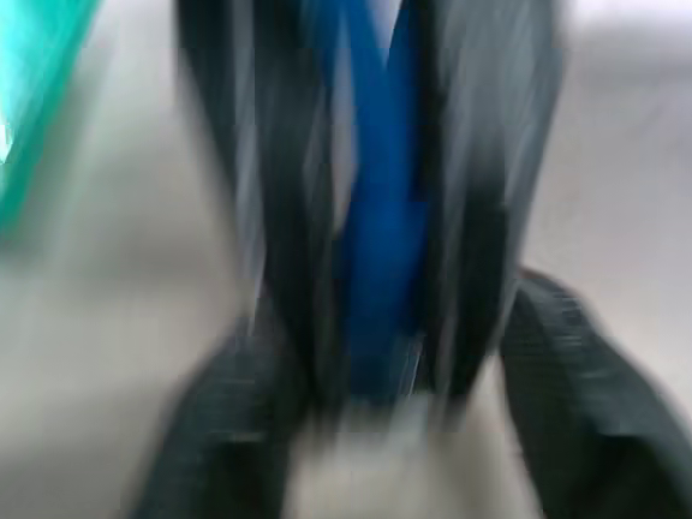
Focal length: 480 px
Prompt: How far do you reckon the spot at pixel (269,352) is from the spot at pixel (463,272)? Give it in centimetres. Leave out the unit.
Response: 3.2

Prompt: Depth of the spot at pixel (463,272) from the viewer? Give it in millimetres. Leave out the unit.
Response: 57

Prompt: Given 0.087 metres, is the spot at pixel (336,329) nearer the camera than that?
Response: yes

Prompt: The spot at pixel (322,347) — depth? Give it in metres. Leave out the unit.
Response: 0.064

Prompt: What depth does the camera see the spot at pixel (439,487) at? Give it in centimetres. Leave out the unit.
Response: 8.7

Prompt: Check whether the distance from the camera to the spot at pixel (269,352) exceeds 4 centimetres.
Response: yes

